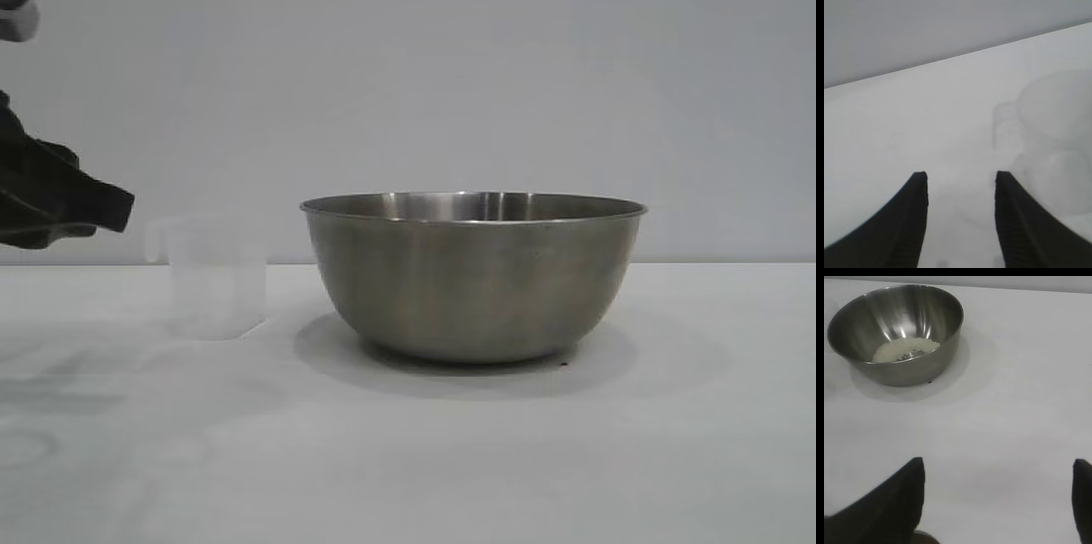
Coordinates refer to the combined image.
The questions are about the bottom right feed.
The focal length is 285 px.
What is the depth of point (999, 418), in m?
0.404
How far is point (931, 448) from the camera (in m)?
0.373
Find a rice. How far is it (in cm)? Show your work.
Position in the image: (904, 349)
Opposite edges: (873, 355), (936, 341)
Size in the image = √((936 − 873)² + (355 − 341)²) = 65 px
Physical size ≈ 10.5 cm
Depth = focal length × physical size ÷ size in the image = 285 × 10.5 ÷ 65 = 46.0 cm
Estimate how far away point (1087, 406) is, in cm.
41.8
